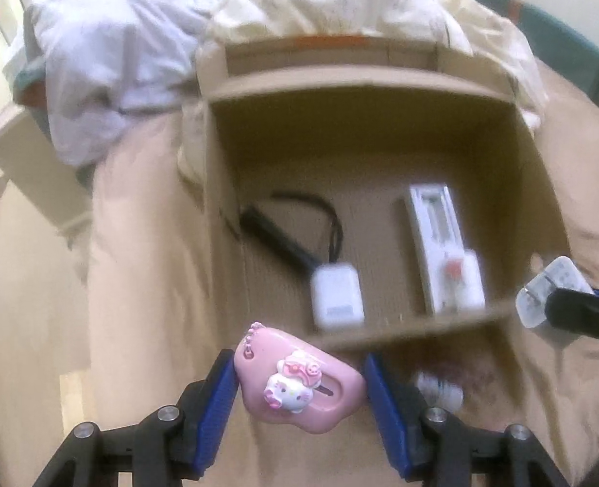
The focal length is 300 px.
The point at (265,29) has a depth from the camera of 33.6 cm.
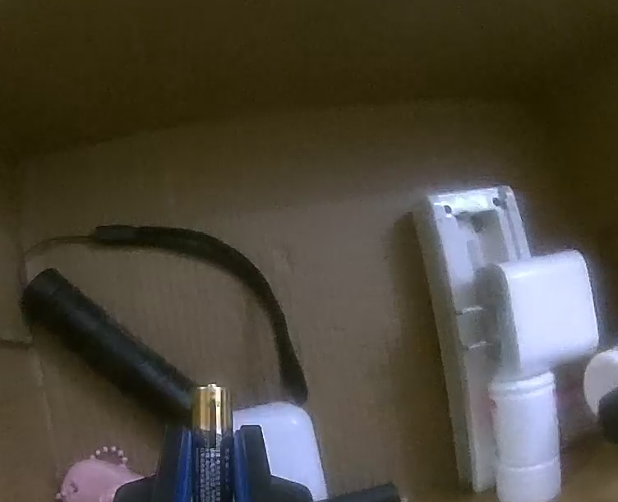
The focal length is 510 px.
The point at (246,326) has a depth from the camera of 19.3 cm.
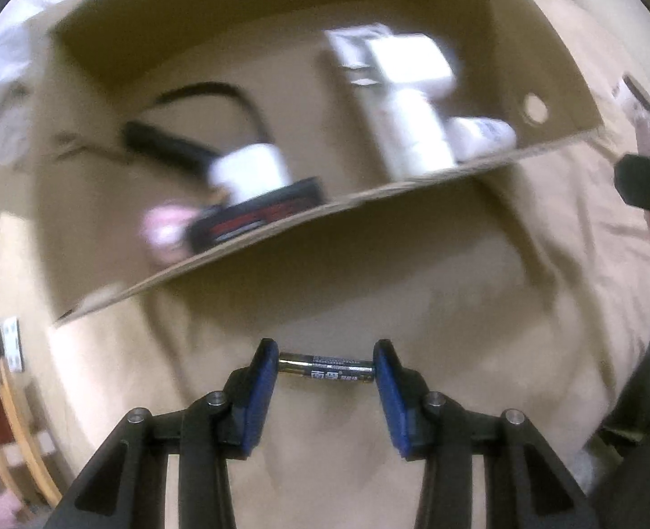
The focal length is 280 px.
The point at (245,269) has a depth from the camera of 16.3 cm.
